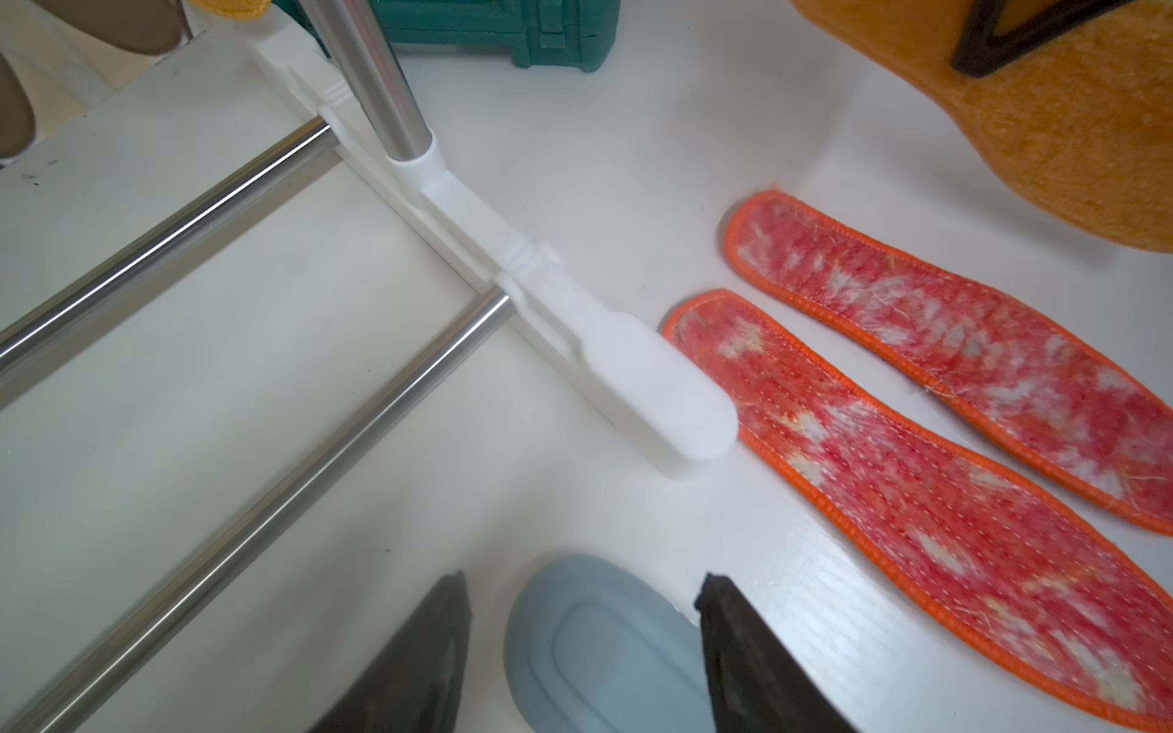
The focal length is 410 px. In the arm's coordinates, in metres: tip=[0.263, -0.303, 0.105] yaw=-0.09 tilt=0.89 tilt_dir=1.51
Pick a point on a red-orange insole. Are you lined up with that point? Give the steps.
Red-orange insole: at (996, 558)
Where the gripper would land if it went straight down: (594, 579)
Gap right in the image ≈ 0.171 m
Gap up in the image ≈ 0.006 m
Image right, in the arm's axes = (cos(yaw), sin(yaw)) = (cos(-0.09), sin(-0.09)) = (0.996, -0.090)
Image up, in the arm's axes = (-sin(yaw), cos(yaw)) = (0.090, 0.996)
Move = gap right × image right + gap up × image up = 0.171 × (0.996, -0.090) + 0.006 × (0.090, 0.996) = (0.171, -0.009) m
Goal = tip + move = (0.263, -0.303) + (0.171, -0.009) = (0.434, -0.312) m
Length of the move = √(0.171² + (-0.009)²) = 0.171 m
Lined up (within 0.02 m)? 0.171 ≥ 0.02, so no
